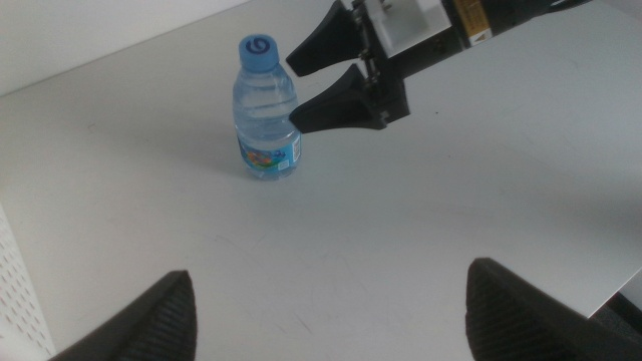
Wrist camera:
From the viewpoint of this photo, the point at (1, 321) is 286 millimetres away.
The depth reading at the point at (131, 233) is 437 millimetres.
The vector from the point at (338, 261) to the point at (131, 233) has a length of 200 millimetres.
